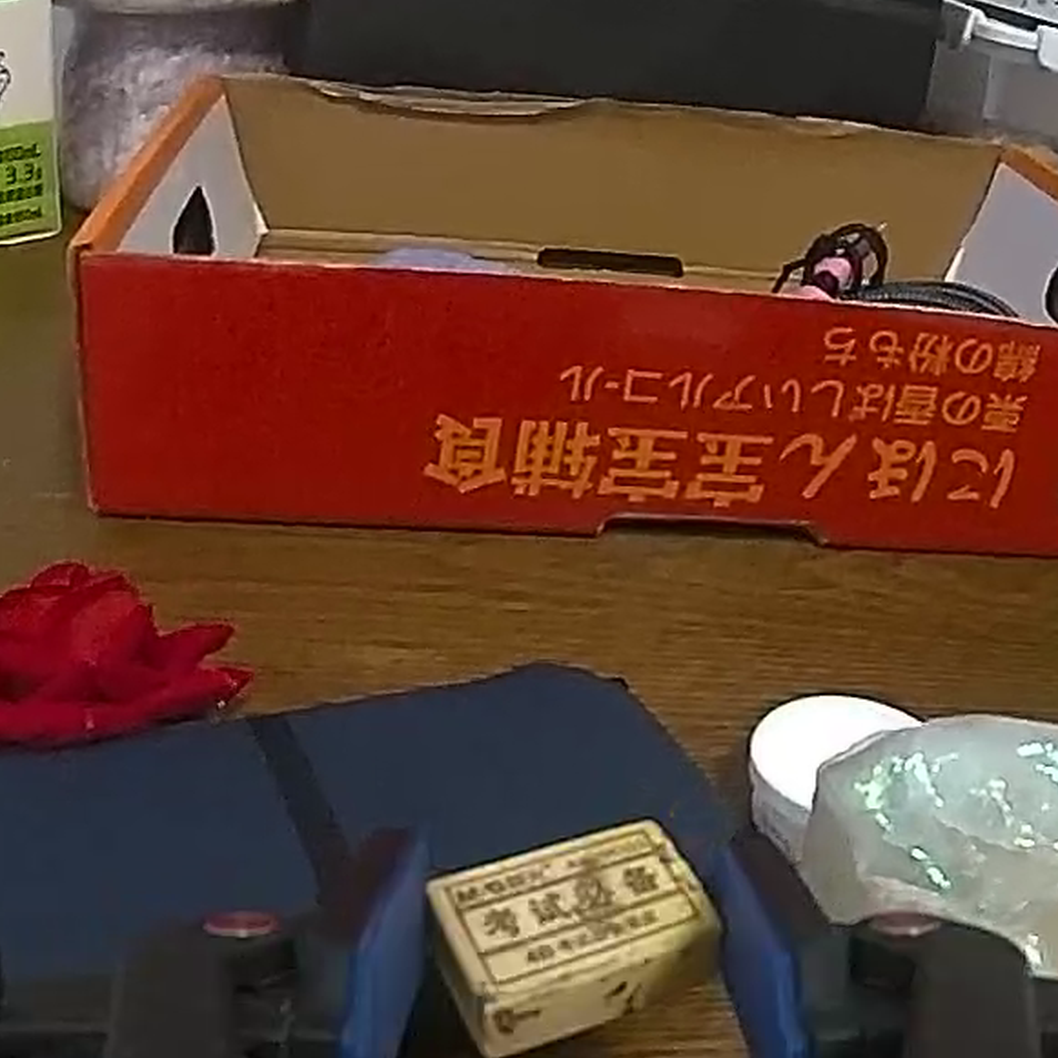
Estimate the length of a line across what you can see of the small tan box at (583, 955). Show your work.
True span: about 2.2 cm
Edge pixels: (547, 846), (607, 1026)
Span in the image = sqrt((607 - 547)^2 + (1026 - 846)^2) = 190 px
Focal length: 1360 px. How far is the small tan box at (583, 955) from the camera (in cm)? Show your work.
Distance = focal length * true span / span in the image = 1360 * 2.2 / 190 = 15.7 cm
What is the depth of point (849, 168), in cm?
53.0
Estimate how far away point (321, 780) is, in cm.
21.2
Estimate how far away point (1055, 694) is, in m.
0.31
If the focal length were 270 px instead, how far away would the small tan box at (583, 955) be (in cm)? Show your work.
Distance = focal length * true span / span in the image = 270 * 2.2 / 190 = 3.1 cm
